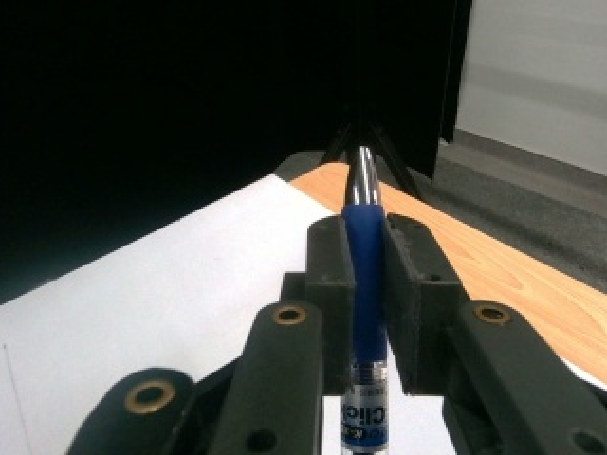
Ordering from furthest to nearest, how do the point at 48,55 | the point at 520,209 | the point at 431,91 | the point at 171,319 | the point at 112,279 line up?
the point at 520,209 > the point at 431,91 > the point at 48,55 > the point at 112,279 > the point at 171,319

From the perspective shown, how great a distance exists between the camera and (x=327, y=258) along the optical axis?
84mm

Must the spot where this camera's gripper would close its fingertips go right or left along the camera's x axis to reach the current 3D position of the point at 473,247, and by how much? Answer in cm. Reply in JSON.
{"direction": "right", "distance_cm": 15.0}

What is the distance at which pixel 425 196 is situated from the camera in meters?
1.53

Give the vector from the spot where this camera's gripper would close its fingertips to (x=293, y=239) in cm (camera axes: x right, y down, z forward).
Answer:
(-2.5, 0.6, 29.1)

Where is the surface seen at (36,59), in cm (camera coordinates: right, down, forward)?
(-37.3, -23.6, 59.7)

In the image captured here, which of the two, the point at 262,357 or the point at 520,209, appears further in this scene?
the point at 520,209

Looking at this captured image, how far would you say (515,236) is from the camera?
130.9 centimetres

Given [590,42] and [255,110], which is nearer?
[255,110]

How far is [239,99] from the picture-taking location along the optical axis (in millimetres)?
969

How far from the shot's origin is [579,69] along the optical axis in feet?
4.28

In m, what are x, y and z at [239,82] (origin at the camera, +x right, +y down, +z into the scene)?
(-0.144, -0.334, 0.957)

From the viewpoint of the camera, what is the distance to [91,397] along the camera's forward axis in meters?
0.29

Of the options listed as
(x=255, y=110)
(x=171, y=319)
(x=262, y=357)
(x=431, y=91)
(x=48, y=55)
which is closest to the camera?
(x=262, y=357)

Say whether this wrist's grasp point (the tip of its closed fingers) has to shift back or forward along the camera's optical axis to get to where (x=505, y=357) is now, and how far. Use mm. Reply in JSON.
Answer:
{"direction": "back", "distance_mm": 54}

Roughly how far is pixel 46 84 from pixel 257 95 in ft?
1.62

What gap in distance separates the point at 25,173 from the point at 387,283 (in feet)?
2.25

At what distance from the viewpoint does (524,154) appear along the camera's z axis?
1.59 metres

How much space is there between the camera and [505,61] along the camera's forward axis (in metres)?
1.49

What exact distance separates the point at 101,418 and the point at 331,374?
0.04 m

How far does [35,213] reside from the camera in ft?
2.12

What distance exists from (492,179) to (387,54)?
66.0 cm

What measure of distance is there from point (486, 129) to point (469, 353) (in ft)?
6.04

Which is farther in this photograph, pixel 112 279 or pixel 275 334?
pixel 112 279

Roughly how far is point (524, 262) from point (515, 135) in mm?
1447

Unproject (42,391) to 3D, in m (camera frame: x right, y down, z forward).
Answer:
(-0.184, 0.116, 0.302)

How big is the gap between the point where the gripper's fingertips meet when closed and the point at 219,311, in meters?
0.25
